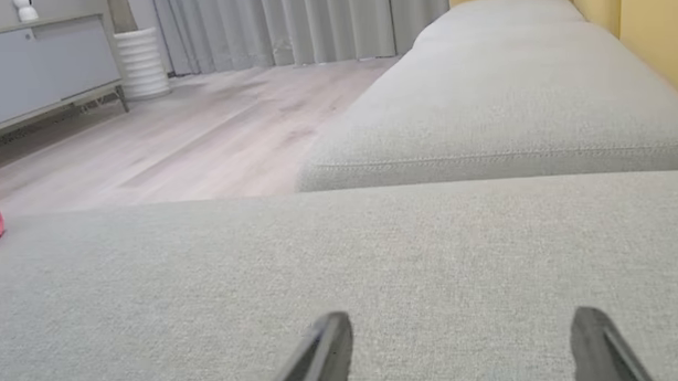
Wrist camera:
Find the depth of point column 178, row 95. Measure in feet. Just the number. 11.9
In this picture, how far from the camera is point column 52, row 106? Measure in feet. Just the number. 9.5
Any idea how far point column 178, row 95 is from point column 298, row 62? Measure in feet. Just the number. 3.2
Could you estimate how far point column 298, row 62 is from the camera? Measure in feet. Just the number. 13.9
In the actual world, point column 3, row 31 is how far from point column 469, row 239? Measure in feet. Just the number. 9.2
